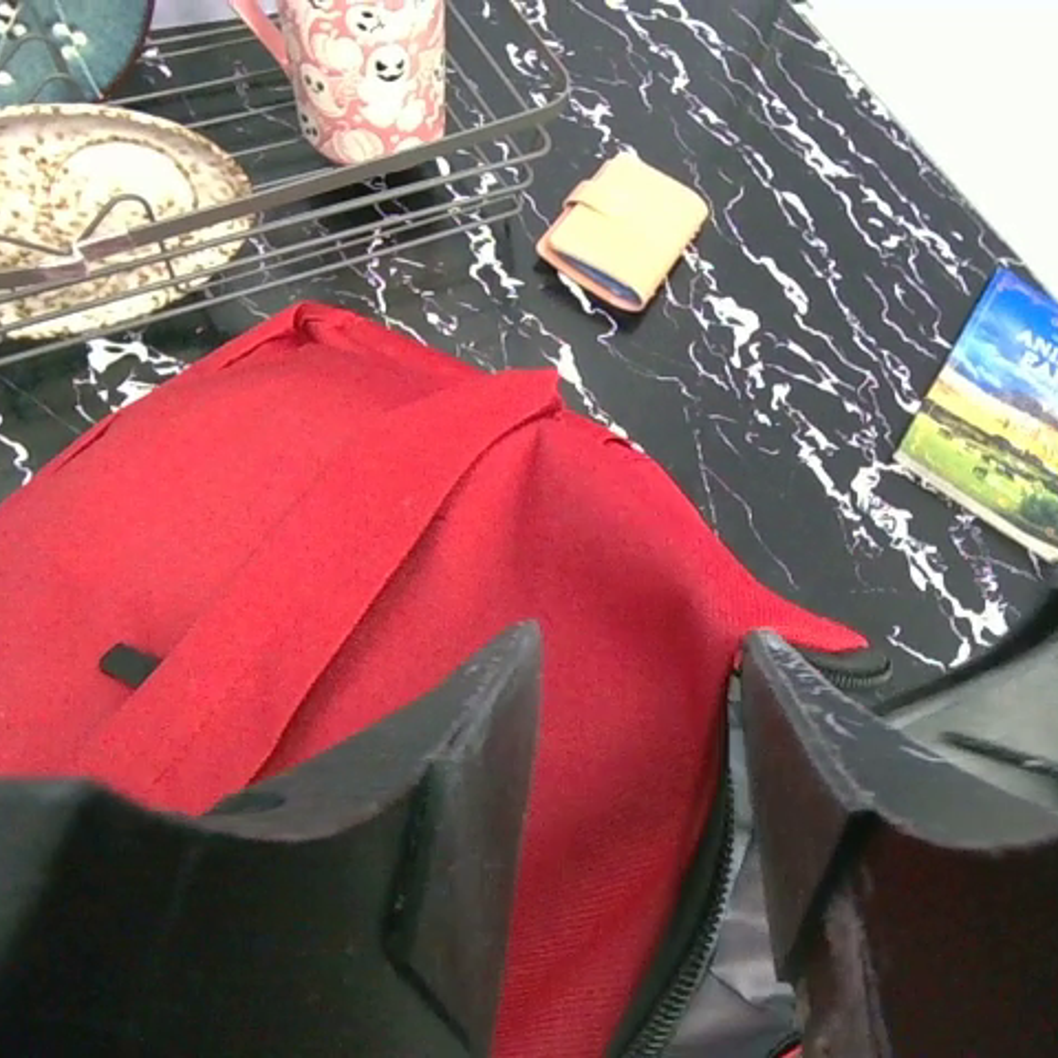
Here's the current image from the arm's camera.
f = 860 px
pixel of the paperback book - <1032, 408>
the pale yellow-green china mug_width - Not in the image
